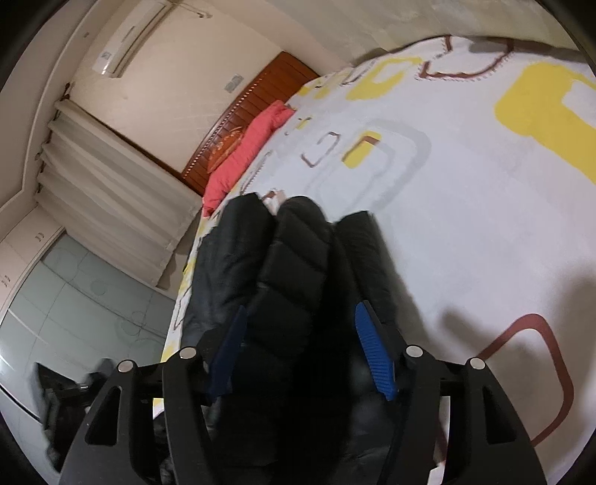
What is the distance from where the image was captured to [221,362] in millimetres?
75

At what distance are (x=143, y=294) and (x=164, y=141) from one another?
1.696m

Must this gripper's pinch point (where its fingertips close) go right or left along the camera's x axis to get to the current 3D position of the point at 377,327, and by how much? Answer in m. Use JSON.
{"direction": "right", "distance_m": 0.032}

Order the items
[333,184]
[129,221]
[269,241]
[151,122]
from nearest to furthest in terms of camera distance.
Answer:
1. [269,241]
2. [333,184]
3. [151,122]
4. [129,221]

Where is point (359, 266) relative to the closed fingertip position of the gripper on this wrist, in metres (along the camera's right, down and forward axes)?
(0.050, -0.024, 0.065)

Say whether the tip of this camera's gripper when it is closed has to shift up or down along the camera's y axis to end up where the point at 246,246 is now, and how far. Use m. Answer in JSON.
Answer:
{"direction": "up", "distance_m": 0.040}

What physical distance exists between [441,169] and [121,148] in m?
2.108

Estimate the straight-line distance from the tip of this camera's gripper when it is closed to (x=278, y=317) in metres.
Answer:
0.016

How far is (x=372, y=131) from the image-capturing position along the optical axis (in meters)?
0.351

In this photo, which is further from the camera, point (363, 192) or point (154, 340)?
point (154, 340)

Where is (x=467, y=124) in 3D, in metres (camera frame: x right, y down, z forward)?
(0.196, -0.150, 0.184)

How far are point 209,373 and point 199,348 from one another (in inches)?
0.55

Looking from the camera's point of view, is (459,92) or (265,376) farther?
(459,92)

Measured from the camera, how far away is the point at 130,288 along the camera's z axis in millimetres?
2051

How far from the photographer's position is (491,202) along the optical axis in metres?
0.139

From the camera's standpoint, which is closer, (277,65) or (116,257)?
(277,65)

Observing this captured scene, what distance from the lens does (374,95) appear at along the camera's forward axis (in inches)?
16.60

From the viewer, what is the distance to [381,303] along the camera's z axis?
167 mm

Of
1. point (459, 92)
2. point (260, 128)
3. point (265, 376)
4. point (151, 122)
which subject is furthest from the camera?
point (151, 122)

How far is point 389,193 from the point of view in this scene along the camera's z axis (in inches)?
9.76

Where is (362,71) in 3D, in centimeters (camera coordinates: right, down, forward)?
(22.7, -66.1, 62.3)

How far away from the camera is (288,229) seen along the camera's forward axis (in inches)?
6.38

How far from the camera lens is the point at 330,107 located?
640 mm

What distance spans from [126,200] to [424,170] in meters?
2.240

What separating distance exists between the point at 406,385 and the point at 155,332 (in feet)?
8.687

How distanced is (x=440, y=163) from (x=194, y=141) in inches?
73.89

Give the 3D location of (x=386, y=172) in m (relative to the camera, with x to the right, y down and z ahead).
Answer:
(0.110, -0.102, 0.269)
